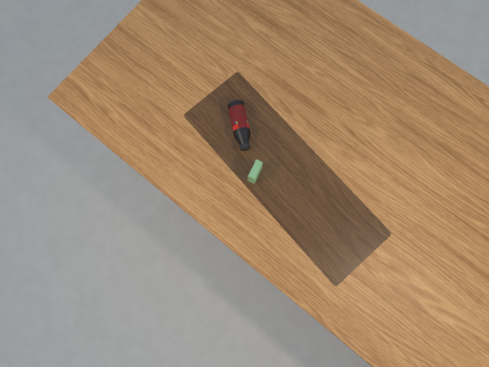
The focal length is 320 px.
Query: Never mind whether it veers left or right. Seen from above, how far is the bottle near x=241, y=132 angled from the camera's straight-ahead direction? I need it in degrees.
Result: 8
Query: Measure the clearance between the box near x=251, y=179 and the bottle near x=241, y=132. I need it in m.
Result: 0.046
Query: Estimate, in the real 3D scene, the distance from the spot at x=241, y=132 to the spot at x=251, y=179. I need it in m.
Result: 0.138
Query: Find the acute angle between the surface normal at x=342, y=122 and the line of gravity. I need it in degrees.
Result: 0
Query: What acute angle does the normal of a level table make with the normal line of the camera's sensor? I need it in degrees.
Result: 11
